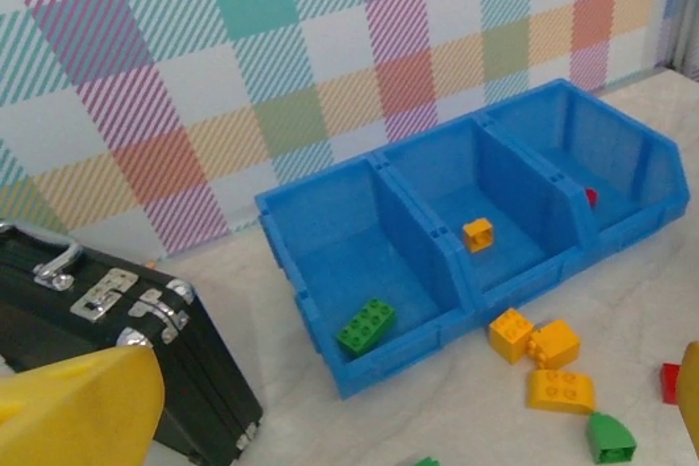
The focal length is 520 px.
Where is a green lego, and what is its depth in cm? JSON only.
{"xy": [370, 325], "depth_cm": 55.4}
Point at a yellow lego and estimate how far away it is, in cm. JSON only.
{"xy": [557, 391], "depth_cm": 47.9}
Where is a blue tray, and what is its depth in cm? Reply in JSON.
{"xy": [366, 228], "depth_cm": 69.2}
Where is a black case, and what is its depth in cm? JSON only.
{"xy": [74, 300], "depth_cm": 36.7}
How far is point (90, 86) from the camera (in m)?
0.569
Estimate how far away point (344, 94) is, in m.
0.721
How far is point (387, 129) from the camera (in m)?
0.787
